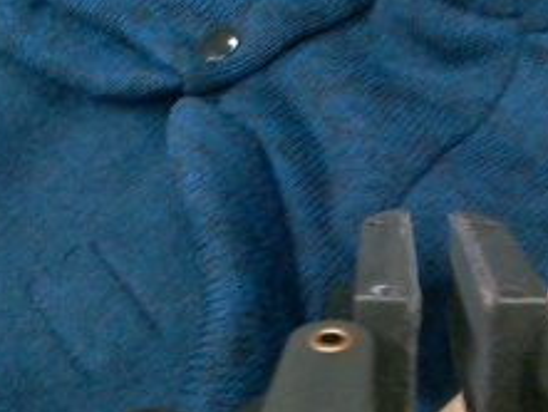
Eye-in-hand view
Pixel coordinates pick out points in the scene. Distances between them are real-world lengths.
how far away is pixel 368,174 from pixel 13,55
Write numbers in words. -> one hundred eight millimetres
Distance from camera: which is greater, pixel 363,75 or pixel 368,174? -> pixel 363,75
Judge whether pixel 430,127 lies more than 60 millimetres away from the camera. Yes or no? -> yes
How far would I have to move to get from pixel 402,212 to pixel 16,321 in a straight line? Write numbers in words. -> seventy-eight millimetres
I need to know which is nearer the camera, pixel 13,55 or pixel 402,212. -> pixel 402,212
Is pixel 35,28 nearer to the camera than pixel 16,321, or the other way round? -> pixel 16,321
